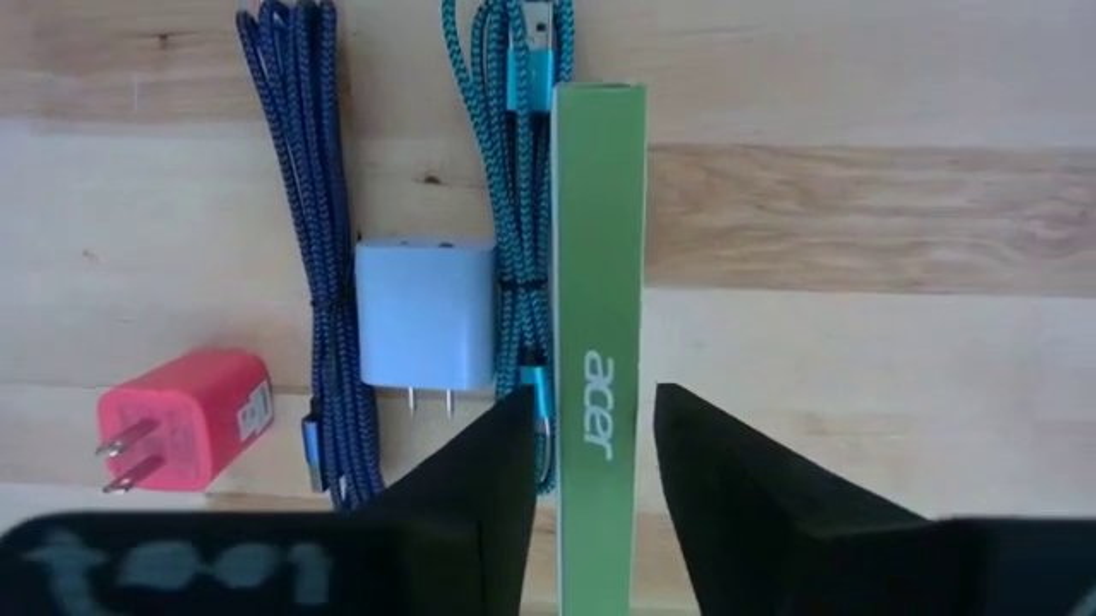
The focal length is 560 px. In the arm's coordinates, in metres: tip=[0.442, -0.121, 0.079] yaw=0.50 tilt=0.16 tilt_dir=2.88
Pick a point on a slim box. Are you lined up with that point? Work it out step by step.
Slim box: at (598, 257)
Where the gripper would land: (603, 408)
Error right in the picture: about -0.002 m
Error up in the picture: about 0.030 m
Picture right, in the arm's axes = (cos(yaw), sin(yaw)) = (cos(0.50), sin(0.50)) = (0.878, 0.479)
Picture up, in the arm's axes = (-sin(yaw), cos(yaw)) = (-0.479, 0.878)
Move = error right * picture right + error up * picture up = -0.002 * (0.878, 0.479) + 0.030 * (-0.479, 0.878) = (-0.016, 0.025) m
Goal = tip + move = (0.442, -0.121) + (-0.016, 0.025) = (0.426, -0.096) m
Distance to move = sqrt((-0.016)^2 + 0.025^2) = 0.030 m
Lined up (within 0.02 m)? 0.030 >= 0.02, so no
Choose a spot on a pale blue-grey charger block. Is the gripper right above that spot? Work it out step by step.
Pale blue-grey charger block: at (425, 312)
Where the gripper would land: (603, 408)
Error right in the picture: about -0.054 m
Error up in the picture: about 0.005 m
Picture right, in the arm's axes = (cos(yaw), sin(yaw)) = (cos(0.50), sin(0.50)) = (0.878, 0.479)
Picture up, in the arm's axes = (-sin(yaw), cos(yaw)) = (-0.479, 0.878)
Move = error right * picture right + error up * picture up = -0.054 * (0.878, 0.479) + 0.005 * (-0.479, 0.878) = (-0.050, -0.021) m
Goal = tip + move = (0.442, -0.121) + (-0.050, -0.021) = (0.392, -0.142) m
Distance to move = sqrt((-0.050)^2 + (-0.021)^2) = 0.054 m
Lined up (within 0.02 m)? 0.054 >= 0.02, so no
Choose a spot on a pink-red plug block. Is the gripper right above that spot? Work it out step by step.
Pink-red plug block: at (180, 416)
Where the gripper would land: (603, 408)
Error right in the picture: about -0.128 m
Error up in the picture: about -0.026 m
Picture right, in the arm's axes = (cos(yaw), sin(yaw)) = (cos(0.50), sin(0.50)) = (0.878, 0.479)
Picture up, in the arm's axes = (-sin(yaw), cos(yaw)) = (-0.479, 0.878)
Move = error right * picture right + error up * picture up = -0.128 * (0.878, 0.479) + (-0.026) * (-0.479, 0.878) = (-0.100, -0.084) m
Goal = tip + move = (0.442, -0.121) + (-0.100, -0.084) = (0.342, -0.205) m
Distance to move = sqrt((-0.100)^2 + (-0.084)^2) = 0.131 m
Lined up (within 0.02 m)? 0.131 >= 0.02, so no
